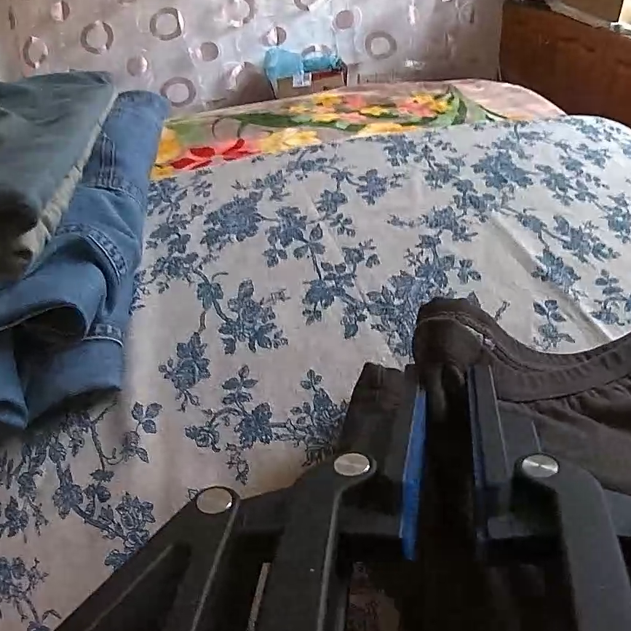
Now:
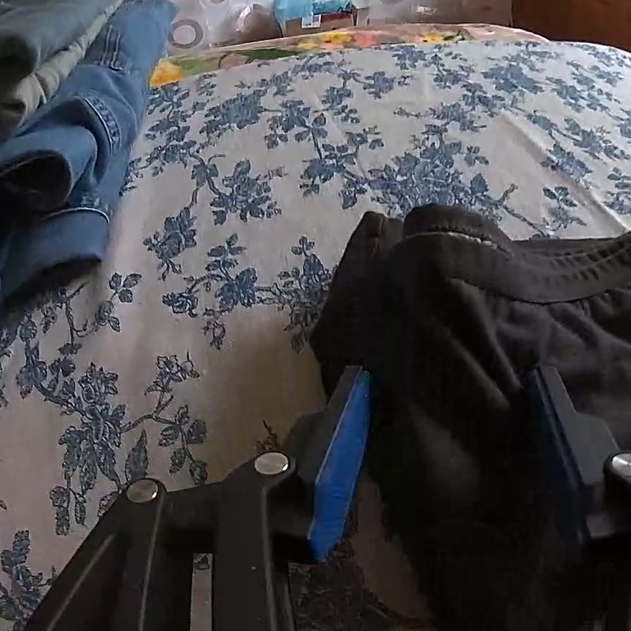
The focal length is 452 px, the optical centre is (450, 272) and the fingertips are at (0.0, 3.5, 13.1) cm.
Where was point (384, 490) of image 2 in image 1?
[399, 603]
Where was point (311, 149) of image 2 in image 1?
[311, 268]
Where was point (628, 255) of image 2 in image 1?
[612, 359]
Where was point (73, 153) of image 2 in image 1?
[85, 298]
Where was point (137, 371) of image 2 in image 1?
[170, 502]
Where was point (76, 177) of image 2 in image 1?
[90, 321]
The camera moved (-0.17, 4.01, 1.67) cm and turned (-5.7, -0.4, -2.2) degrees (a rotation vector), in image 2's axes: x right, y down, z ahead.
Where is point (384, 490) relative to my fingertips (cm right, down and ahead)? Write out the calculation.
Same point in image 1: (399, 603)
Lens distortion: too large to triangulate
Depth ≈ 11.9 cm
Right of the camera ≈ -1.9 cm
Down from the camera ≈ 6.3 cm
Offset = (right, down, depth) - fingertips = (-1.9, 6.3, 11.9) - (0.0, 3.5, 13.1) = (-1.9, 2.8, -1.2) cm
Between the fingers? no
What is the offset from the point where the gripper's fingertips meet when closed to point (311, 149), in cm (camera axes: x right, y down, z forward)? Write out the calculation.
Same point in image 1: (311, 268)
Lens distortion: too large to triangulate
Depth ≈ 24.9 cm
Right of the camera ≈ -8.1 cm
Down from the camera ≈ -7.2 cm
Offset = (right, down, depth) - fingertips = (-8.1, -7.2, 24.9) - (0.0, 3.5, 13.1) = (-8.1, -10.7, 11.8) cm
Between the fingers? no
